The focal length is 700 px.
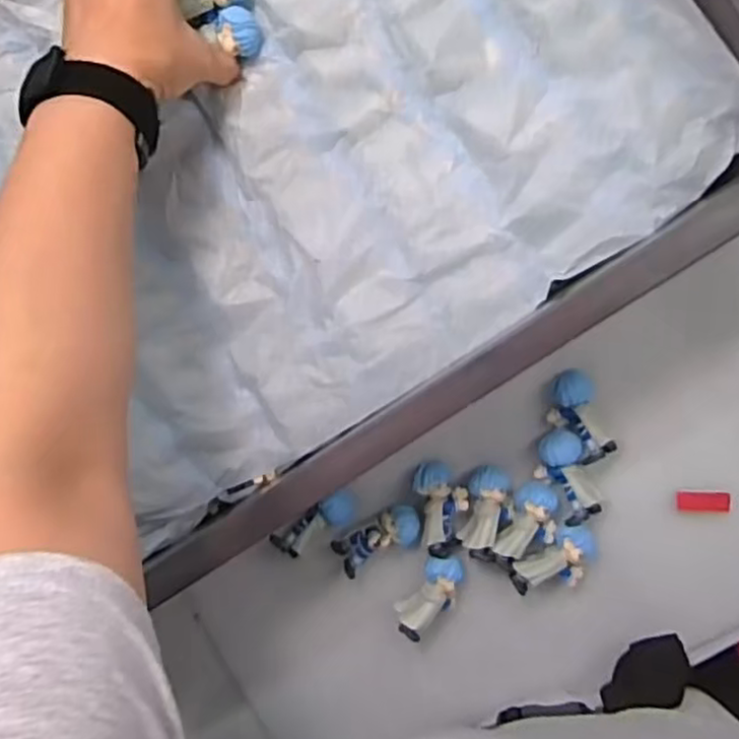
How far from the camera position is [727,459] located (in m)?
0.485

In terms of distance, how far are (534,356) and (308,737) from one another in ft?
1.150

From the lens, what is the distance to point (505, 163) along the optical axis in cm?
42.3

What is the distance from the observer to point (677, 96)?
0.415 metres

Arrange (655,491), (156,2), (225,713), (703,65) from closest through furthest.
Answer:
1. (156,2)
2. (703,65)
3. (655,491)
4. (225,713)

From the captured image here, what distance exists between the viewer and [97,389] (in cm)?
29.3

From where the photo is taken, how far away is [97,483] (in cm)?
28.6

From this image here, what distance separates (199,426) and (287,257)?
12.6cm

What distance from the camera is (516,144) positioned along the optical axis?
0.421m

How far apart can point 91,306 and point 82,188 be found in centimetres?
5.8

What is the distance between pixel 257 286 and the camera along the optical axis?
0.444 m

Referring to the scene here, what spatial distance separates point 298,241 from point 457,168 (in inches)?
4.20

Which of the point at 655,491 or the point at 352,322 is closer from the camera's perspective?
the point at 352,322

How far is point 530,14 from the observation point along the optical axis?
42.0 cm

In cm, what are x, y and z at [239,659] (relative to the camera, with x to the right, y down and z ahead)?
(-9.9, 21.9, 53.3)

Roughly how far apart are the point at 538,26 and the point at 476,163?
3.39 inches

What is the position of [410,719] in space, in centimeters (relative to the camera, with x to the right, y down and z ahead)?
(3.0, 25.6, 51.6)

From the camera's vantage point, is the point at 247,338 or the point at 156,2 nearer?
the point at 156,2

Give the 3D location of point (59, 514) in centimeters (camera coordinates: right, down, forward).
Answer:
(-11.7, 5.4, 26.5)

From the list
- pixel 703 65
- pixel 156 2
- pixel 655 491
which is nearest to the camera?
pixel 156 2

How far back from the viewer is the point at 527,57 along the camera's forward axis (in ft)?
1.386

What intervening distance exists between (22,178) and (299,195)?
16.6cm
